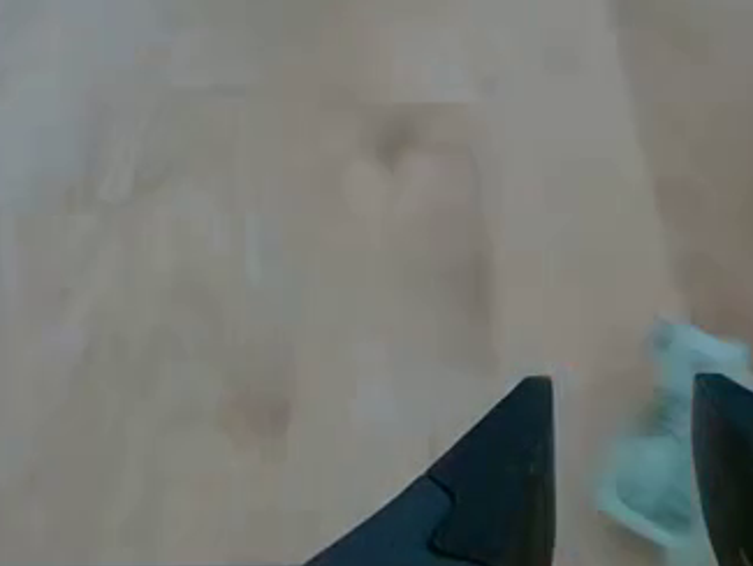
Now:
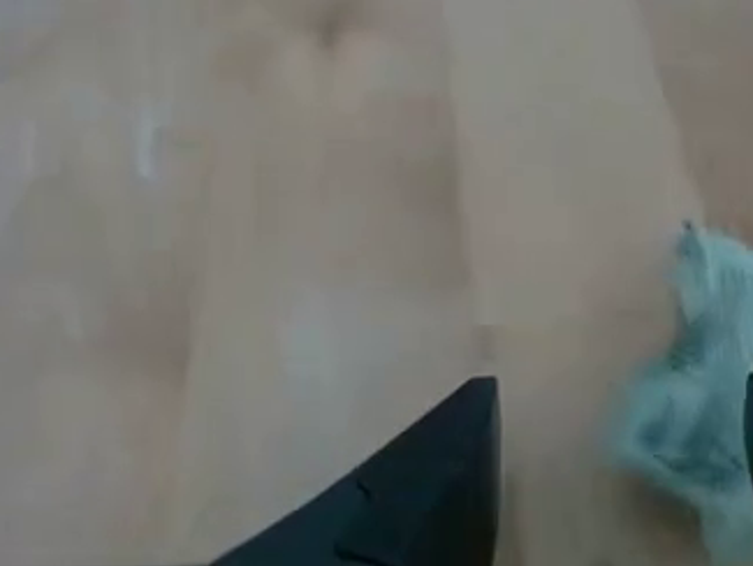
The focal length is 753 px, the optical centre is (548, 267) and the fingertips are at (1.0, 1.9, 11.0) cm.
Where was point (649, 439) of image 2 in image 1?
[626, 493]
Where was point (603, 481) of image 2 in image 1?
[590, 524]
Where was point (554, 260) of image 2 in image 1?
[561, 346]
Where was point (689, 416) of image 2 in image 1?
[659, 474]
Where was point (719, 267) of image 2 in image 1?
[691, 355]
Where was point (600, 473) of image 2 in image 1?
[587, 518]
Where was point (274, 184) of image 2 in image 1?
[347, 280]
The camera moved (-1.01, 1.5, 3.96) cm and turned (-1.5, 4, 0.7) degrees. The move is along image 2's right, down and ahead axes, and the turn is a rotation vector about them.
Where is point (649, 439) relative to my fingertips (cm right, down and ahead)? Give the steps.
Match in image 1: (626, 493)
Lens distortion: small
Corrected for the turn = (626, 493) rotated by (1.5, -4, -0.7) degrees = (575, 470)
Shift in x = 575 - 649 = -74 px
Pixels from centre = 575 - 548 = 27 px
Depth = (focal length * move right - pixels from centre * move ahead) / shift = (753 * (-1.01) - 27 * 3.96) / (-74) = (-760.53 - 106.92) / (-74) = -867.45 / (-74) = 11.7 cm
Right of the camera = (x - centre x) * depth / focal length = (649 - 548) * 11.7 / 753 = 1.6 cm
Down from the camera = (y - centre y) * depth / focal length = (439 - 267) * 11.7 / 753 = 2.7 cm
Offset = (right, down, depth) - fingertips = (1.6, 2.7, 11.7) - (1.0, 1.9, 11.0) = (0.6, 0.8, 0.7) cm
Between the fingers? yes
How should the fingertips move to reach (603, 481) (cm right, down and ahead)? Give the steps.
Match in image 1: (590, 524)
Lens distortion: small
Corrected for the turn = (590, 524) rotated by (1.5, -4, -0.7) degrees = (540, 502)
Shift in x = 540 - 603 = -63 px
Pixels from centre = 540 - 548 = -8 px
Depth = (focal length * move right - pixels from centre * move ahead) / shift = (753 * (-1.01) - (-8) * 3.96) / (-63) = (-760.53 - (-31.68)) / (-63) = -728.85 / (-63) = 11.6 cm
Right of the camera = (x - centre x) * depth / focal length = (603 - 548) * 11.6 / 753 = 0.8 cm
Down from the camera = (y - centre y) * depth / focal length = (481 - 267) * 11.6 / 753 = 3.3 cm
Offset = (right, down, depth) - fingertips = (0.8, 3.3, 11.6) - (1.0, 1.9, 11.0) = (-0.2, 1.4, 0.6) cm
Between the fingers? maybe
